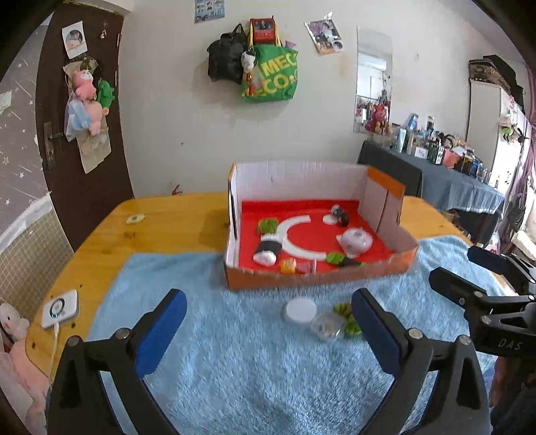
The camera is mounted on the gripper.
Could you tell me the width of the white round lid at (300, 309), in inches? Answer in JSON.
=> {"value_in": 1.4}
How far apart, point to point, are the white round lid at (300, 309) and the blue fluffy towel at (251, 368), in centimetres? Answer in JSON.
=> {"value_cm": 8.6}
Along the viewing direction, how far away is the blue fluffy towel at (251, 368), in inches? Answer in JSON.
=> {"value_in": 6.7}
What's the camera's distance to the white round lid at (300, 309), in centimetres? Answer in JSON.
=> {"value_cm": 22.0}
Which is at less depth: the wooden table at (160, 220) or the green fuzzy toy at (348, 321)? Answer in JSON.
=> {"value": "green fuzzy toy"}
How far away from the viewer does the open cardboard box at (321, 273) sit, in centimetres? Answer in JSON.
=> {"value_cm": 22.2}
